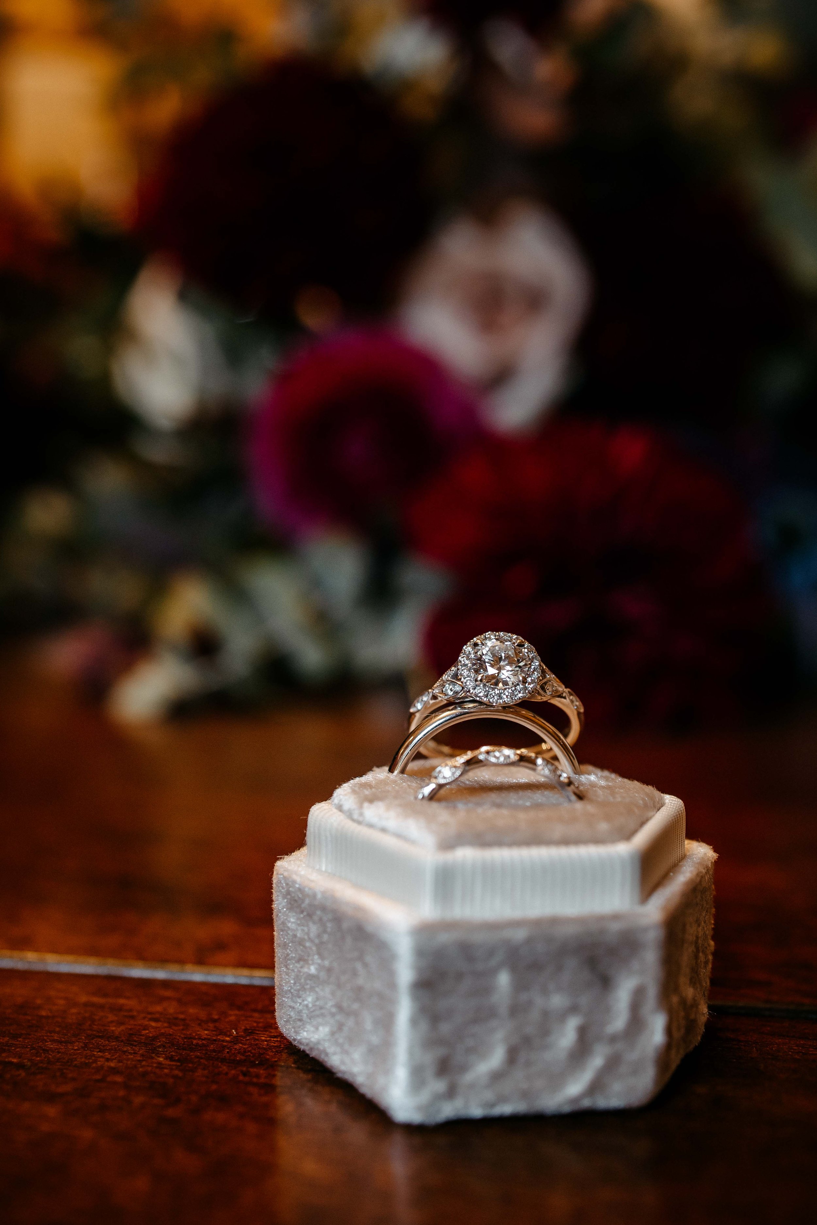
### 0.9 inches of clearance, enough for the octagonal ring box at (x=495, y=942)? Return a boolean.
false

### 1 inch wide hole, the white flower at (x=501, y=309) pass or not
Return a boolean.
false

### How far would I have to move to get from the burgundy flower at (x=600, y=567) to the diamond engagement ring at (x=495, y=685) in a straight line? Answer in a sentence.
A straight line from the burgundy flower at (x=600, y=567) to the diamond engagement ring at (x=495, y=685) would be 6.5 inches long.

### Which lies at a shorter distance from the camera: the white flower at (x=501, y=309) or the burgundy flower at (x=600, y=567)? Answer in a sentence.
Measured from the camera, the closer of the white flower at (x=501, y=309) and the burgundy flower at (x=600, y=567) is the burgundy flower.

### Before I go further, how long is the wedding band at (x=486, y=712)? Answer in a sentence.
The actual length of the wedding band at (x=486, y=712) is close to 0.8 inches.

